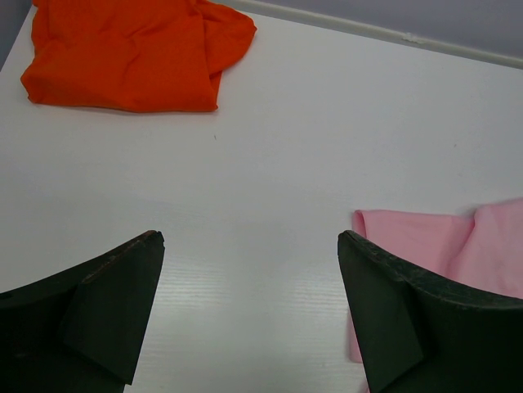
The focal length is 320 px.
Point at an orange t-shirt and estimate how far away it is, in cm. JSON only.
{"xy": [127, 55], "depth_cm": 40.6}
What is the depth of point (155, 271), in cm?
14.0
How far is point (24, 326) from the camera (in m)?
0.06
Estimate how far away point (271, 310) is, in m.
0.35
